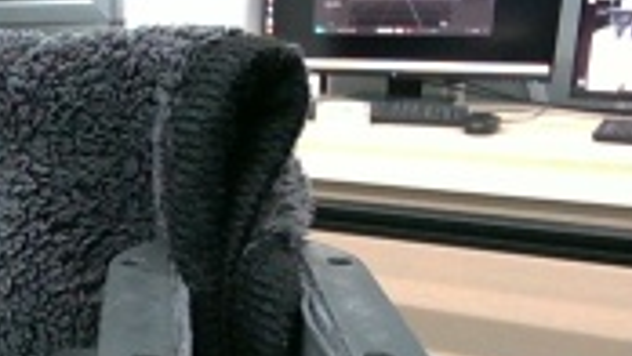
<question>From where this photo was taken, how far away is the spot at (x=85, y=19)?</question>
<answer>I'd say 146.1 centimetres.</answer>
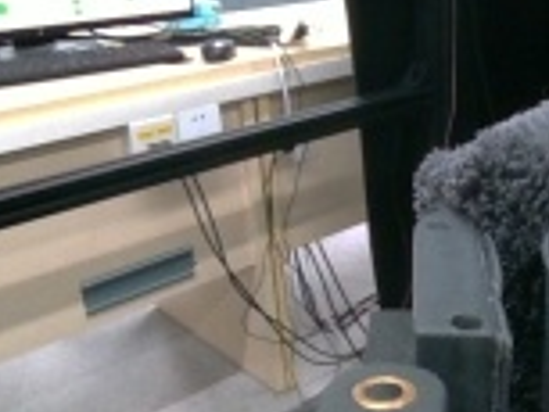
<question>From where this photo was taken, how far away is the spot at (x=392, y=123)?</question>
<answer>I'd say 132.2 centimetres.</answer>
